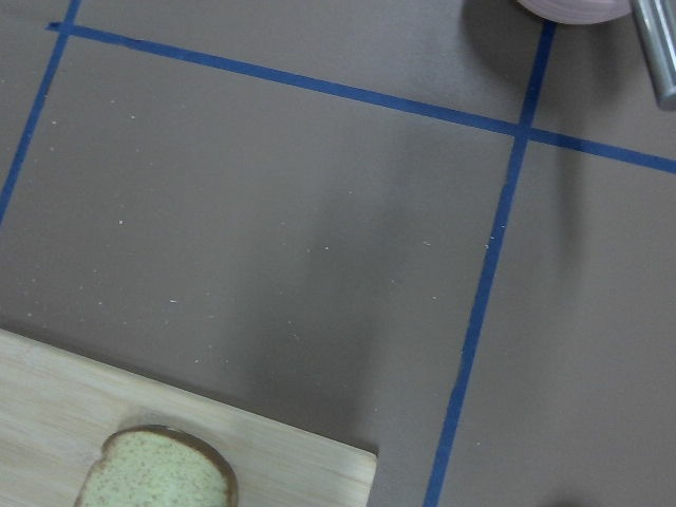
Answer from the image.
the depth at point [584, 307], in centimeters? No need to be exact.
36 centimeters.
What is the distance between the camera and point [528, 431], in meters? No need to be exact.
0.35 meters.
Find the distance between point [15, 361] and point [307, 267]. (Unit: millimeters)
244 millimeters.
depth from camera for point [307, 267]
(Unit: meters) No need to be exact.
0.39 meters.
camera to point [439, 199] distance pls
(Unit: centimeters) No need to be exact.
38 centimeters.
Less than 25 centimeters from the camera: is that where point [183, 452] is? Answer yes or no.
No.
